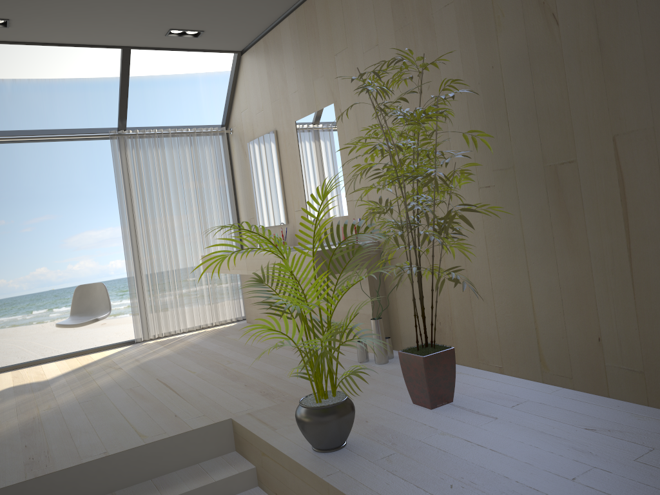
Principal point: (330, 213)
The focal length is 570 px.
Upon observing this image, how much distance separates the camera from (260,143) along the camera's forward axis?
5.51 meters

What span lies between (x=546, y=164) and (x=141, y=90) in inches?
573

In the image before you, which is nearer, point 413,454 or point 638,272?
point 413,454

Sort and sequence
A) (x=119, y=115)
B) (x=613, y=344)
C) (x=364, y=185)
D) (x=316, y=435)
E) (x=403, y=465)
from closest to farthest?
(x=403, y=465)
(x=316, y=435)
(x=613, y=344)
(x=364, y=185)
(x=119, y=115)

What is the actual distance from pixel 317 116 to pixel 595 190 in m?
2.50

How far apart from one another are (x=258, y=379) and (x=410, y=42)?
2345 mm

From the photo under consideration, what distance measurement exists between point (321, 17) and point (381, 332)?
7.88 ft

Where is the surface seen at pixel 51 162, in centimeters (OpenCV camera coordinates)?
(-717, -130, 1467)

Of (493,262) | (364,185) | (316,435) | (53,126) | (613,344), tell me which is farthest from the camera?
(53,126)

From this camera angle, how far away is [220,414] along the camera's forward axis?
3075mm

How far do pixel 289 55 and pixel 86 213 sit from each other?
11.8m

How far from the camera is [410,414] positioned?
271cm

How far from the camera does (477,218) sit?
3.19 m

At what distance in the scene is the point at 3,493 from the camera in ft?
8.06

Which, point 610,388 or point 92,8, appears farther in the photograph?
point 92,8

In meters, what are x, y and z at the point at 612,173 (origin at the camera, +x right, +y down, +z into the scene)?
(1.22, -0.17, 2.47)

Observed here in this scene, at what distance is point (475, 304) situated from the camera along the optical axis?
3265 mm

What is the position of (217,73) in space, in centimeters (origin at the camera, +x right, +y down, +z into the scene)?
(-317, -395, 1610)

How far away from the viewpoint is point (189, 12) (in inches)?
180

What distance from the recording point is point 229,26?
4.97 metres

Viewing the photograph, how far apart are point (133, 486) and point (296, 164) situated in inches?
115

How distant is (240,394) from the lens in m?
3.42
